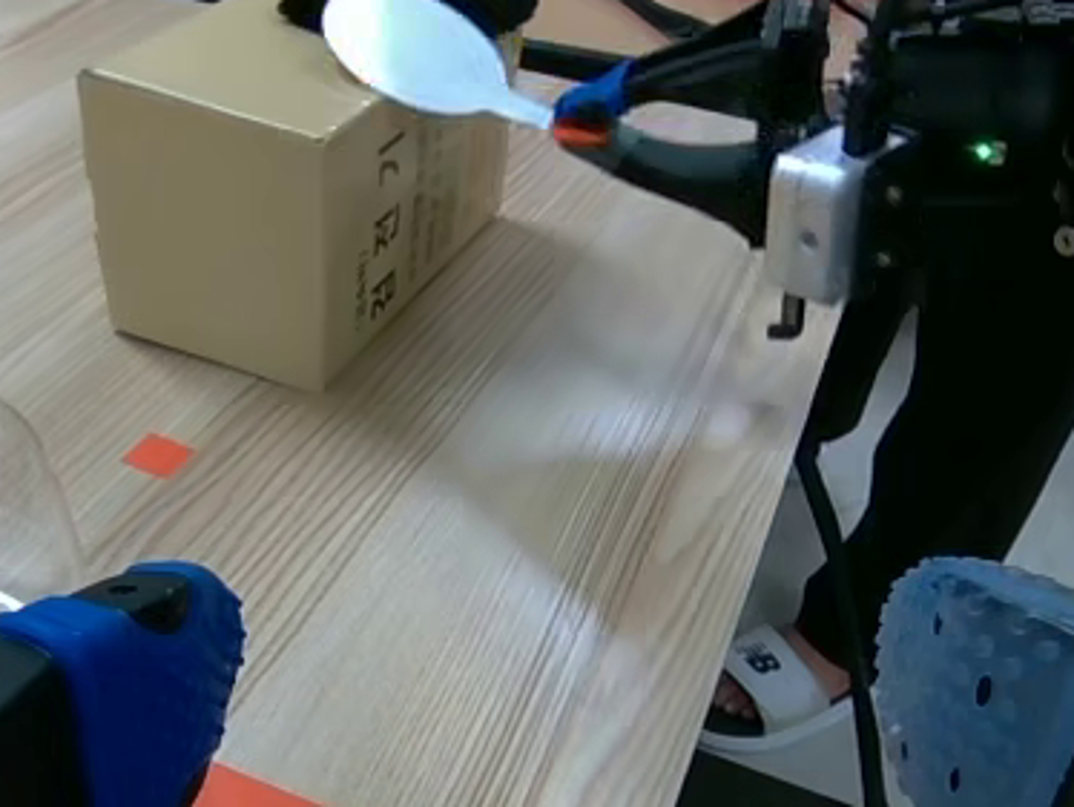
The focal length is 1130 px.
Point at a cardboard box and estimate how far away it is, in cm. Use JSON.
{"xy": [274, 205], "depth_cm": 38.0}
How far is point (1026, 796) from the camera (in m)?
0.10
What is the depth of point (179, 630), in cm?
11.2
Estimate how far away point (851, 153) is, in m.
0.32
